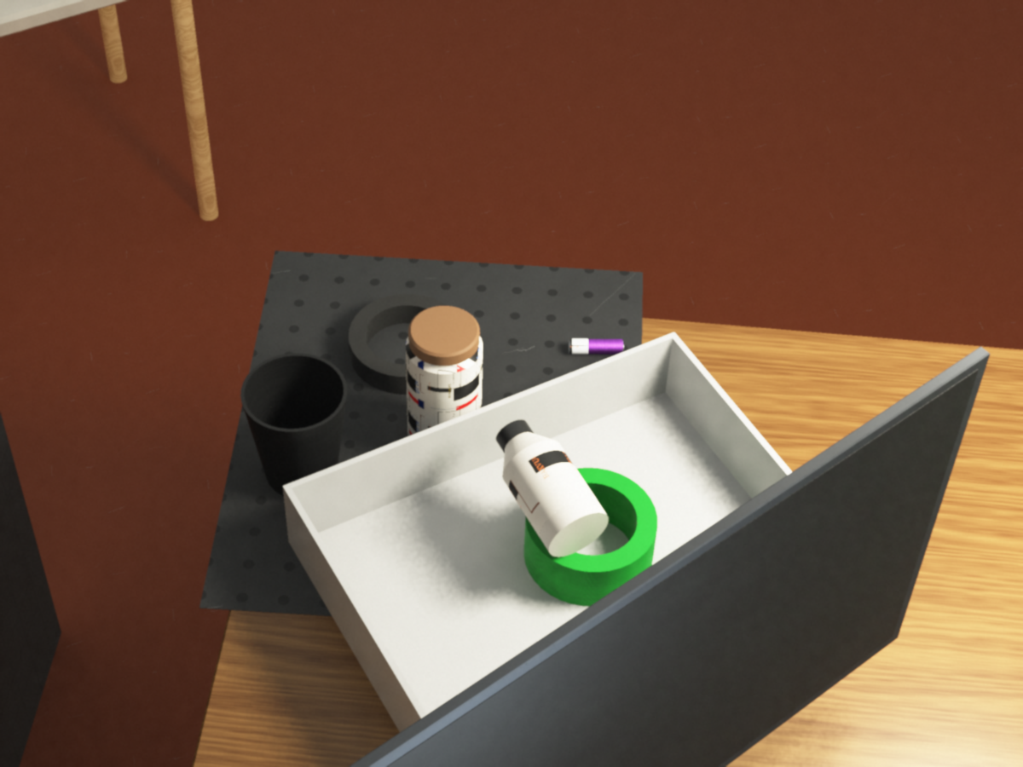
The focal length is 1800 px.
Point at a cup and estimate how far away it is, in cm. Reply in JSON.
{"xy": [295, 405], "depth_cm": 156.3}
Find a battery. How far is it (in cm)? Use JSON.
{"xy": [596, 346], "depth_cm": 167.2}
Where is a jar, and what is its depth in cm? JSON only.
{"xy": [442, 367], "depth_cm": 149.5}
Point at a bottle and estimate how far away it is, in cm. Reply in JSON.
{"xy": [550, 490], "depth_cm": 143.2}
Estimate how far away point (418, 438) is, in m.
1.509
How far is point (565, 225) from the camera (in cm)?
276.3
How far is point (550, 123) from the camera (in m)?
2.927
